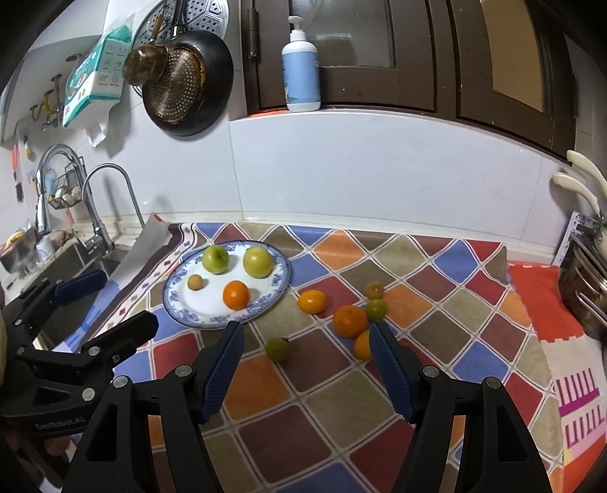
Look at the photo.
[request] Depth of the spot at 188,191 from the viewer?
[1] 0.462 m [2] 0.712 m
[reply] 1
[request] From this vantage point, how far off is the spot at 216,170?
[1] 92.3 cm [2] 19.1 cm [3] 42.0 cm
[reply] 3
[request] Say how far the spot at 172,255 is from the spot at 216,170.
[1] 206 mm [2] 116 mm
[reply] 1
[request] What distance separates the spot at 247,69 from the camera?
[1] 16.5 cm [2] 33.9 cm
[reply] 2
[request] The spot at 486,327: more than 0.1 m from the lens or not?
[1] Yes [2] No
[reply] 1
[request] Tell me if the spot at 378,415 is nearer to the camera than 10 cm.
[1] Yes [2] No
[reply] 2
